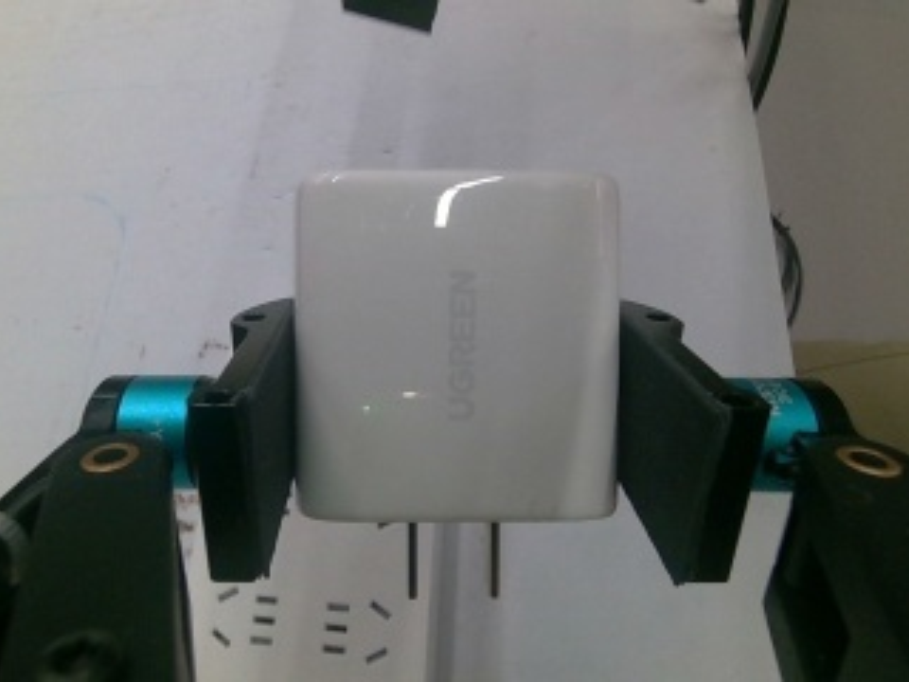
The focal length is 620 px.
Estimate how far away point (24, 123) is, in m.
0.352
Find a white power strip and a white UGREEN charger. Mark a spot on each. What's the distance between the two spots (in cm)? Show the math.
White power strip: at (325, 623), depth: about 19.8 cm
White UGREEN charger: at (458, 299), depth: about 8.9 cm
Difference across the image: about 10.2 cm
Depth difference = 19.8 - 8.9 = 10.9 cm
Distance = sqrt(difference across the image^2 + depth difference^2) = sqrt(10.2^2 + 10.9^2) = 14.9 cm
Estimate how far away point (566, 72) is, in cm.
30.8
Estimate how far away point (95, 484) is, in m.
0.065
